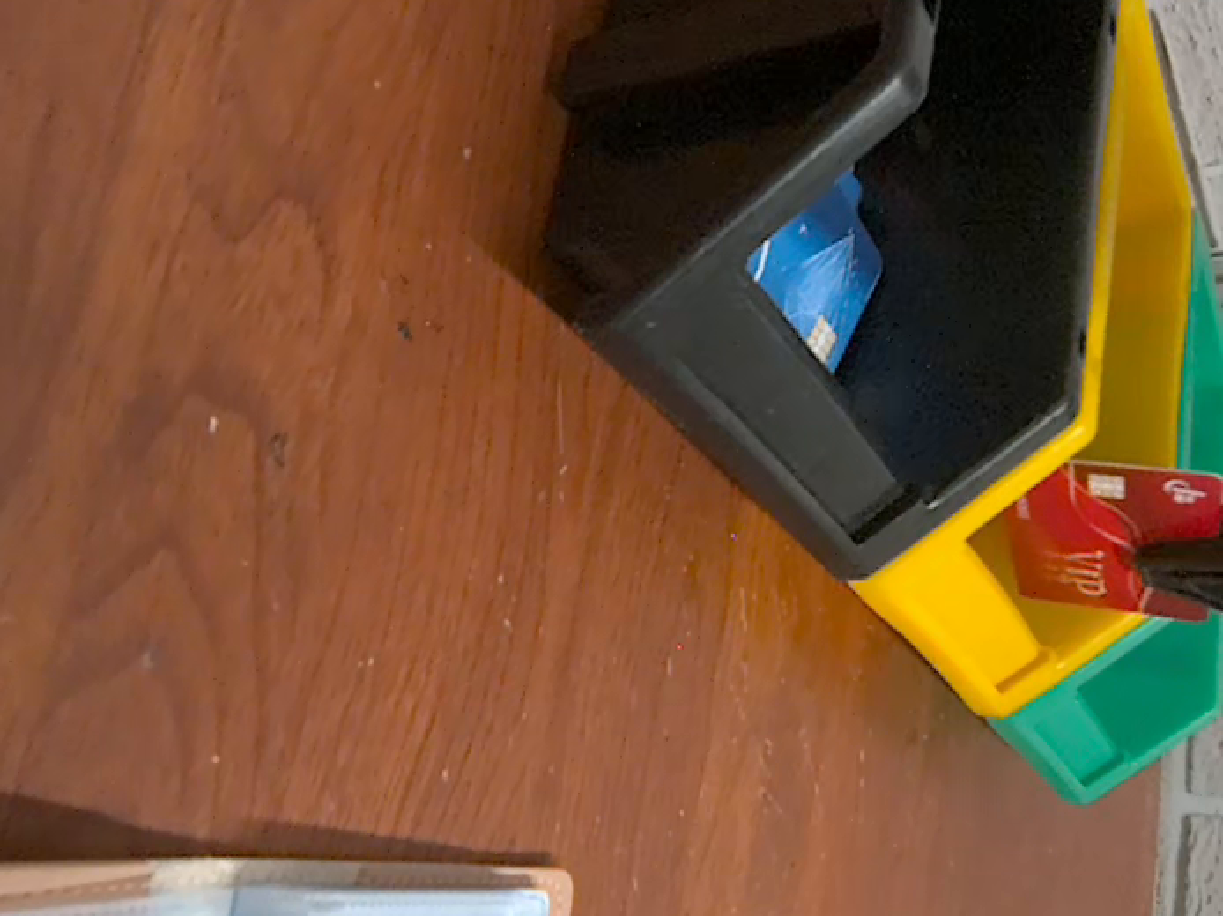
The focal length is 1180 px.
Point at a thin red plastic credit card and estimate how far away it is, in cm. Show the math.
Location: (1096, 548)
Endpoints: (1102, 610), (1120, 465)
Apparent size = √((1120 - 1102)² + (610 - 465)²) = 146 px
True size ≈ 4.2 cm
Depth = focal length × true size / apparent size = 1180 × 4.2 / 146 = 33.9 cm
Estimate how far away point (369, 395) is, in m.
0.205
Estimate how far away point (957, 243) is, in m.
0.317
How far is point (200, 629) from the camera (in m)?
0.177
